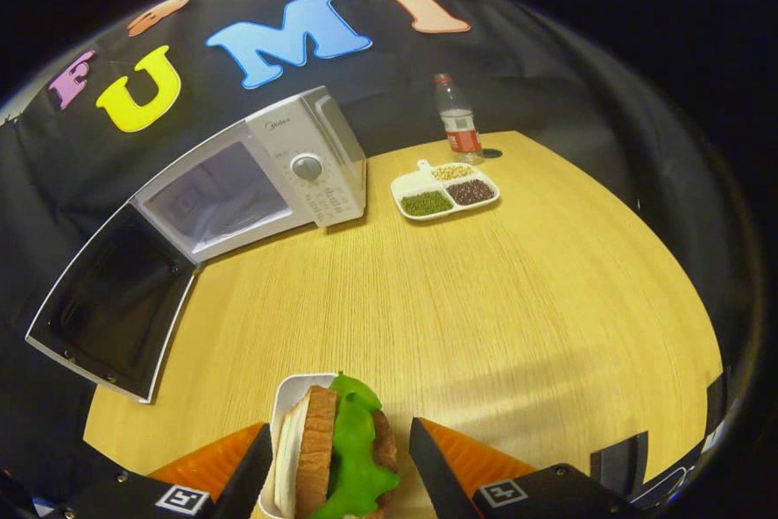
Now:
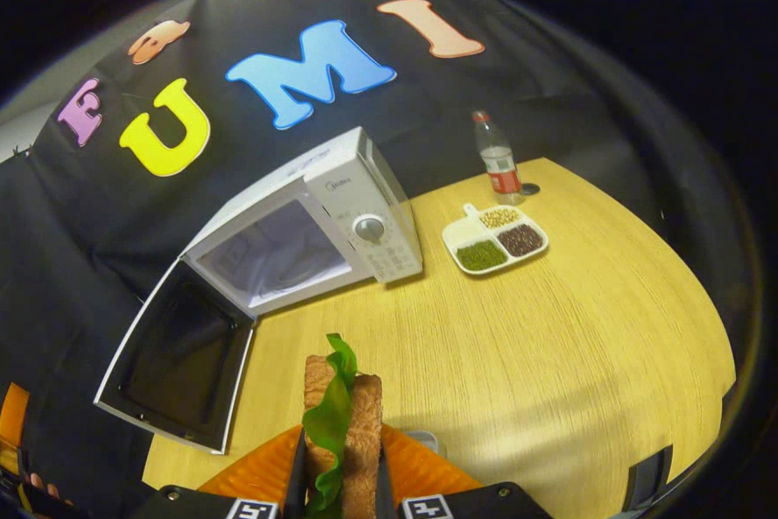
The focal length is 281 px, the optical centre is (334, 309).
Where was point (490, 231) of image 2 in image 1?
[440, 182]
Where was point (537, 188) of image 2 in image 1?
[500, 154]
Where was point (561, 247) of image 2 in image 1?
[514, 202]
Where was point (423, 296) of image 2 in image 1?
[361, 241]
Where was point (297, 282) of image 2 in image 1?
[240, 227]
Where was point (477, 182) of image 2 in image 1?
[440, 146]
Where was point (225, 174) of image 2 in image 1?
[190, 130]
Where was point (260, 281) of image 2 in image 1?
[207, 228]
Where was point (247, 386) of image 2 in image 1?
[180, 332]
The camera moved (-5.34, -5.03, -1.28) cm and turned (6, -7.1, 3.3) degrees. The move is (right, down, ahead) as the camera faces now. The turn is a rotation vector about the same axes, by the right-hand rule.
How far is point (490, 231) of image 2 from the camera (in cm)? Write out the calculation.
In image 1: (440, 182)
Lens distortion: too large to triangulate
Depth ≈ 40.7 cm
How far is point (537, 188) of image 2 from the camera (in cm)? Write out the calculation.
In image 1: (500, 154)
Lens distortion: too large to triangulate
Depth ≈ 42.0 cm
